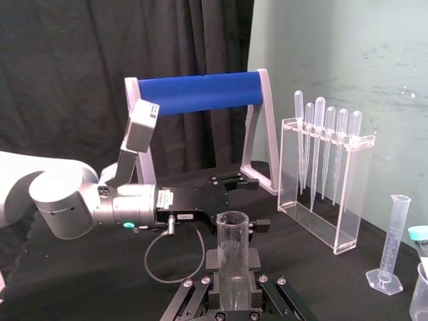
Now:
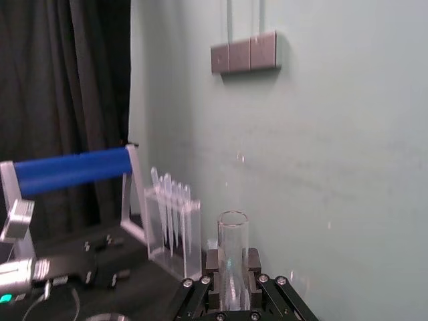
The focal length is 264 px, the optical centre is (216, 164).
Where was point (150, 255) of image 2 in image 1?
[279, 207]
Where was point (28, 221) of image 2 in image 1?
[151, 127]
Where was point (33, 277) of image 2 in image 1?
[156, 207]
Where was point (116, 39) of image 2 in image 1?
out of view
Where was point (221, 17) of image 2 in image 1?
out of view
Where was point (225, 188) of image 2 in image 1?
hidden
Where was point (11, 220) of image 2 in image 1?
[132, 121]
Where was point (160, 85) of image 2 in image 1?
[288, 10]
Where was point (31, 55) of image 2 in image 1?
out of view
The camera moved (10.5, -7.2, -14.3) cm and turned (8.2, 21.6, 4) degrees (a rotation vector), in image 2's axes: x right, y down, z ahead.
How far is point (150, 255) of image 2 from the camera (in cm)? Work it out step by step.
In image 1: (279, 207)
Lens distortion: small
With the camera's turn undone = (279, 207) rotated by (-8.2, -21.6, -4) degrees = (183, 245)
Shift in x = 183 − 150 = 33 px
Pixels from centre = 183 − 216 = -33 px
Depth = (focal length × move right − pixels from centre × move ahead) / shift = (264 × 10.5 − (-33) × (-14.3)) / 33 = (2772 − 471.9) / 33 = 2300.1 / 33 = 69.7 cm
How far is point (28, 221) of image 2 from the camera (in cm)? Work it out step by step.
In image 1: (151, 127)
Lens distortion: small
With the camera's turn undone = (151, 127) rotated by (-8.2, -21.6, -4) degrees = (28, 171)
Shift in y = 171 − 221 = -50 px
Pixels from centre = 171 − 164 = 7 px
Depth = (focal length × move down − pixels from centre × move ahead) / shift = (264 × (-7.2) − 7 × (-14.3)) / (-50) = (-1900.8 − (-100.1)) / (-50) = -1800.7 / (-50) = 36.0 cm
